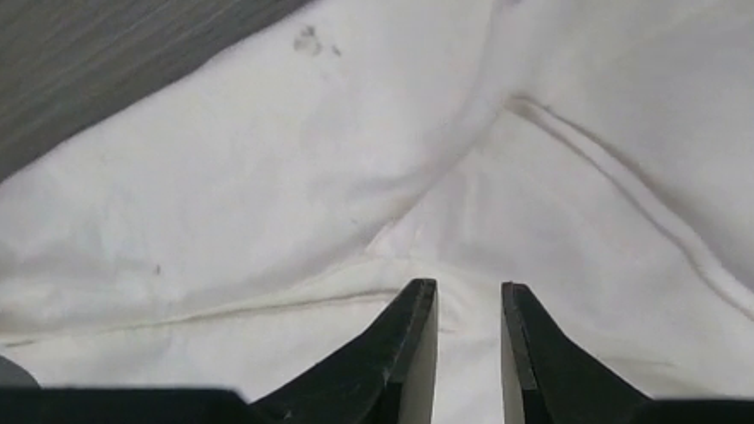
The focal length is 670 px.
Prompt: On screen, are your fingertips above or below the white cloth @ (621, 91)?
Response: The fingertips appear below the white cloth @ (621, 91) in the image.

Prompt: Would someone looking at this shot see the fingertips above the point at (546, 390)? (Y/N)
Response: Y.

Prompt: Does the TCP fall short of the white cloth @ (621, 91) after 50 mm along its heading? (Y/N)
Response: Y

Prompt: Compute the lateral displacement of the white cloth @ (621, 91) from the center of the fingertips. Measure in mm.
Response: From here, 51 mm right.

